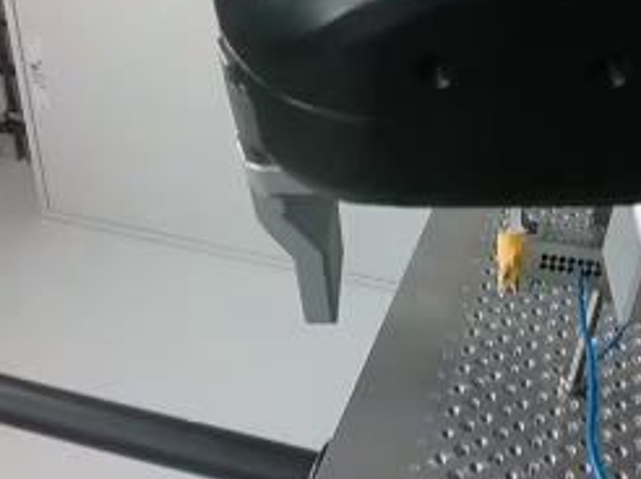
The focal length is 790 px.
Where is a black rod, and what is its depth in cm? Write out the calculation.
Position in the image: (76, 417)
Edges: (74, 441), (85, 396)
Apparent size = √((85 − 74)² + (441 − 396)²) = 46 px
Physical size ≈ 2.7 cm
Distance from the camera = focal length × physical size / apparent size = 790 × 2.7 / 46 = 46.4 cm
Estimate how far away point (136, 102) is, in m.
1.61
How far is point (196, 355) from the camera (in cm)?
149.9
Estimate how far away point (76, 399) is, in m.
0.49
